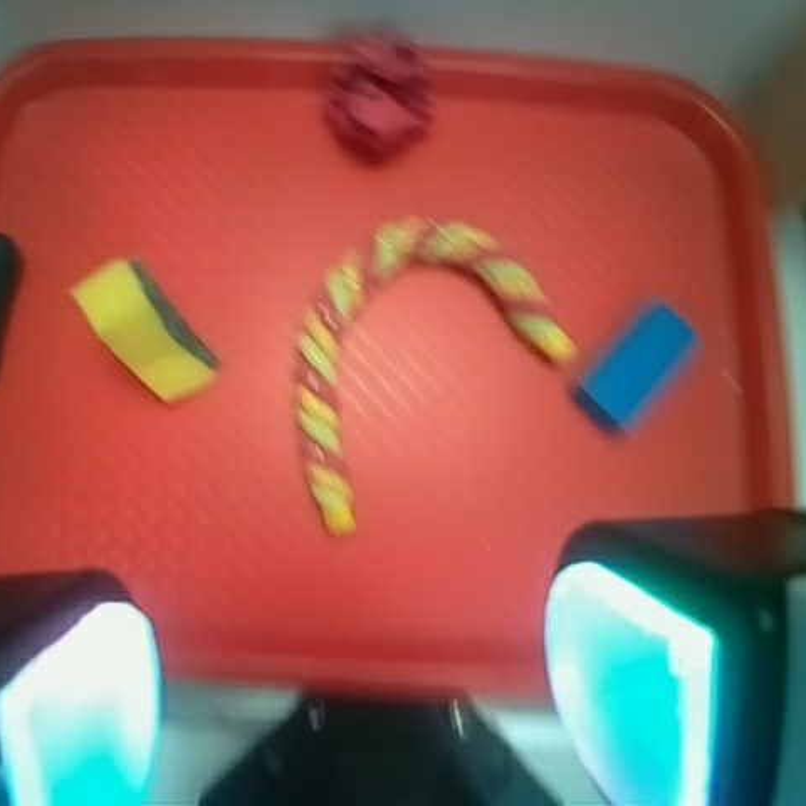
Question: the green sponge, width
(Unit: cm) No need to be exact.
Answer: 3cm

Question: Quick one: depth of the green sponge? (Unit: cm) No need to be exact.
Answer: 21cm

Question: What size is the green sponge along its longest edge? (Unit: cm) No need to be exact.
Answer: 7cm

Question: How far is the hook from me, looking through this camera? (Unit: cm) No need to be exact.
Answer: 25cm

